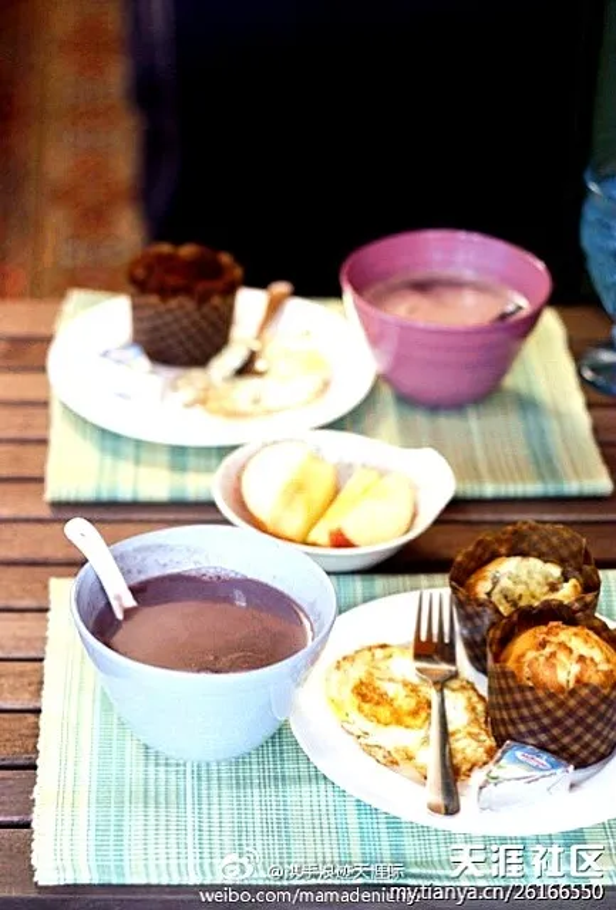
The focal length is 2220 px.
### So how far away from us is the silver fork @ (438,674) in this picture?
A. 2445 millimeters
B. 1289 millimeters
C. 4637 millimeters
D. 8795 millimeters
B

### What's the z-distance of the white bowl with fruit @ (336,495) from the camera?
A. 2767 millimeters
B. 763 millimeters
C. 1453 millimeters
C

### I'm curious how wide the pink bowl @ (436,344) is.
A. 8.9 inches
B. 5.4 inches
B

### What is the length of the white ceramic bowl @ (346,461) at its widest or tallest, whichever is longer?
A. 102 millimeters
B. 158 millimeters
B

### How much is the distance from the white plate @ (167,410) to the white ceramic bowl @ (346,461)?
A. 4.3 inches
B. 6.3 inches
B

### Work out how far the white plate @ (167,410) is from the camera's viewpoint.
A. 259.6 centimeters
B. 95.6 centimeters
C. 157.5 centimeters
C

